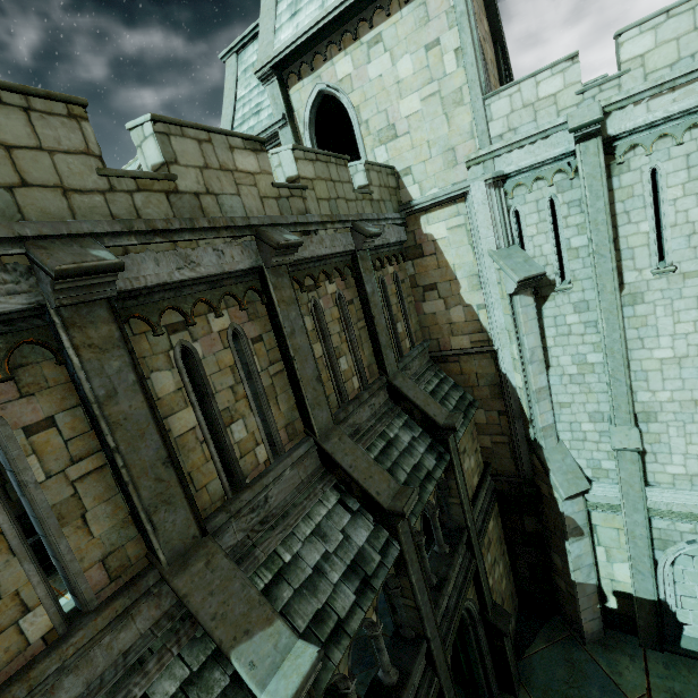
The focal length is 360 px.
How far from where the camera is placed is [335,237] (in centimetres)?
836

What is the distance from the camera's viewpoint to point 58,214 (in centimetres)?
406

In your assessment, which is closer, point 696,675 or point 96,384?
point 96,384

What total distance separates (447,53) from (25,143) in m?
10.1

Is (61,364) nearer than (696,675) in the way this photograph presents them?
Yes

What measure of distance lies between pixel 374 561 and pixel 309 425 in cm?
269

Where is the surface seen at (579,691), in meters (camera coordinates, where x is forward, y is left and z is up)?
(10.66, -6.86, -10.18)

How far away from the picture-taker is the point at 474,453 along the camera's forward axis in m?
11.7

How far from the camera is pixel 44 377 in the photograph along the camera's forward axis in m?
4.02

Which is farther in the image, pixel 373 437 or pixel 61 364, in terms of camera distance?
pixel 373 437

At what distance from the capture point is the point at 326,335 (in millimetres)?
8103

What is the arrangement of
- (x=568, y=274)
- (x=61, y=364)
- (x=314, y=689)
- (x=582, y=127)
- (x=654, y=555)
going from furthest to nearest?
(x=654, y=555) → (x=568, y=274) → (x=582, y=127) → (x=314, y=689) → (x=61, y=364)

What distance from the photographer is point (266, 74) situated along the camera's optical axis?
39.3ft

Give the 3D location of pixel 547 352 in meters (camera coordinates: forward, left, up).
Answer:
(10.73, -5.95, -0.12)

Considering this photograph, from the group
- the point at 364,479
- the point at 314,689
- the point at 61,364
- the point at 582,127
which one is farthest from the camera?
the point at 582,127

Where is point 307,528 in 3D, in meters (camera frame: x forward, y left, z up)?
(6.35, 0.72, -3.14)

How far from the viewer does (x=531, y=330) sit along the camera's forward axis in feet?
33.6

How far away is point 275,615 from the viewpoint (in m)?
4.71

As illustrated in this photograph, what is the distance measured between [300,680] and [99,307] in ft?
16.0

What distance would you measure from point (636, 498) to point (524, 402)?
12.5ft

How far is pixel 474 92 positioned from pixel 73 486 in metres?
11.8

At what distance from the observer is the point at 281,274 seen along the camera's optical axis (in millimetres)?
6772

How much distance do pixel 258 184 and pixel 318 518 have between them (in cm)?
614
